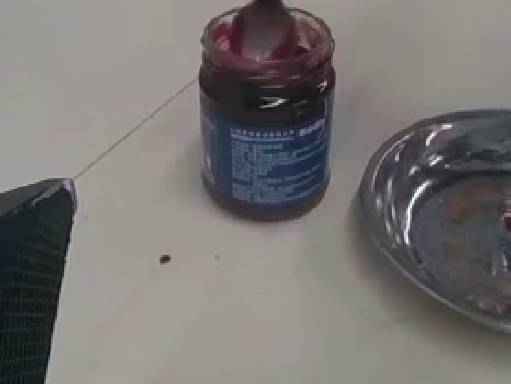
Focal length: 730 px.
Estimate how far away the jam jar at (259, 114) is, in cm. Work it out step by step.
Physical span ≈ 5.4 cm
Endpoints: (201, 114), (331, 114)
Apparent span = 331 − 201 = 130 px
Distance = focal length × physical span ÷ apparent span = 730 × 5.4 ÷ 130 = 30.3 cm
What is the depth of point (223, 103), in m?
0.287
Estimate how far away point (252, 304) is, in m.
0.280
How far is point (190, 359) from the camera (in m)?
0.259
